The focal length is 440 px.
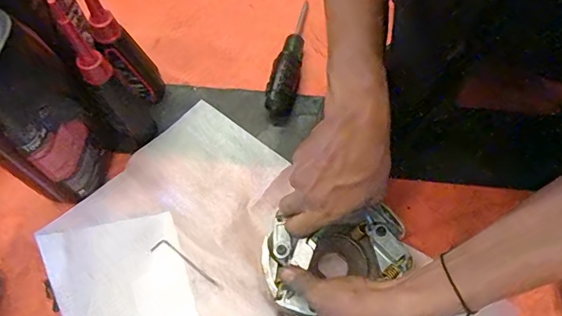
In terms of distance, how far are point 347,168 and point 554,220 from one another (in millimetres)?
152

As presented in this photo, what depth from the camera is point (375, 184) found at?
14.75 inches

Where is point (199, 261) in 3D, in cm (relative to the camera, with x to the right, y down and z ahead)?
(-8.2, 10.5, 44.6)

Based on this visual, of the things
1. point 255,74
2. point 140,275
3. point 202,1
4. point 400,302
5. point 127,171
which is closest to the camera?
point 400,302

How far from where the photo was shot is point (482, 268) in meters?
0.289

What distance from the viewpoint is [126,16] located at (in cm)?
58.8

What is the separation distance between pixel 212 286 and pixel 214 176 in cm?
12.1

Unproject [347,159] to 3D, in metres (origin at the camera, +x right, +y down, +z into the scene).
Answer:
(0.055, 0.001, 0.367)

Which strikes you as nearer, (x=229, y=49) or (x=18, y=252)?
(x=18, y=252)

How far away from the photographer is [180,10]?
60.4 cm

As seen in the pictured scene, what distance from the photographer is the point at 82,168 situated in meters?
0.445

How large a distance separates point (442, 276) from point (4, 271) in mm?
419

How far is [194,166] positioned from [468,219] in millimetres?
298

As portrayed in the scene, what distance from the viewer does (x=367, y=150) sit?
1.201ft

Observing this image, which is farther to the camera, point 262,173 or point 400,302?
point 262,173

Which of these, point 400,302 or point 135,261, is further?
point 135,261

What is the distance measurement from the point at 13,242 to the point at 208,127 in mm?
240

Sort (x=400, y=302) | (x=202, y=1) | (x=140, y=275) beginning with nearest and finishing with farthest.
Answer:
1. (x=400, y=302)
2. (x=140, y=275)
3. (x=202, y=1)

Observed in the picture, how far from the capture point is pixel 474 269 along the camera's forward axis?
0.292 meters

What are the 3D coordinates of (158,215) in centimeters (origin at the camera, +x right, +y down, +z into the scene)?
(-12.8, 6.1, 46.5)

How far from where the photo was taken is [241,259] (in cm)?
44.7

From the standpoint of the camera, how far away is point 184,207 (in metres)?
0.473

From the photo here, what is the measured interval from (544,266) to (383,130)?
151 millimetres
